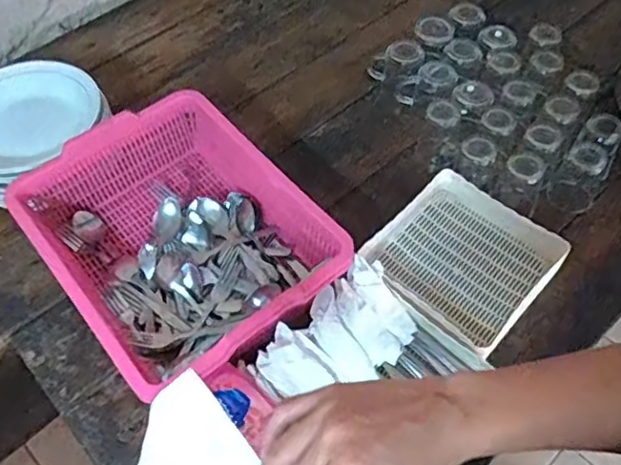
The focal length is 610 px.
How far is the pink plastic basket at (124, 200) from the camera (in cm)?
82.4
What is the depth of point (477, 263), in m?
0.82
